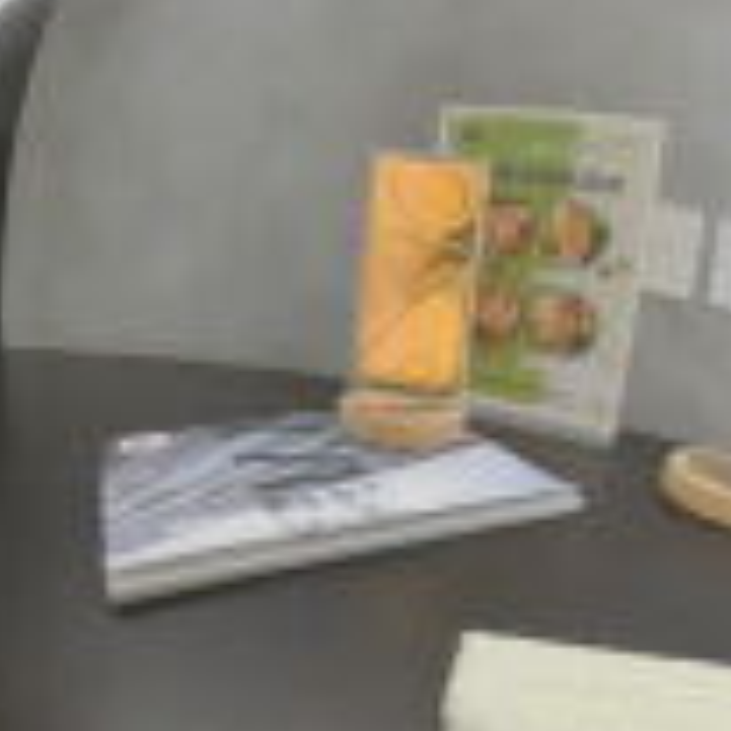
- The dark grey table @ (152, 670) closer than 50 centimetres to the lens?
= Yes
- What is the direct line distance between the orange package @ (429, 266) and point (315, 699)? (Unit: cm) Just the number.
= 32.3
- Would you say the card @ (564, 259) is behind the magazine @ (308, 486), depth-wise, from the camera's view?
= Yes
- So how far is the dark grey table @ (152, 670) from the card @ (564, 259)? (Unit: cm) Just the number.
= 47.0
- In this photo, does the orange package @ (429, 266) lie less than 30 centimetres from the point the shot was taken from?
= No
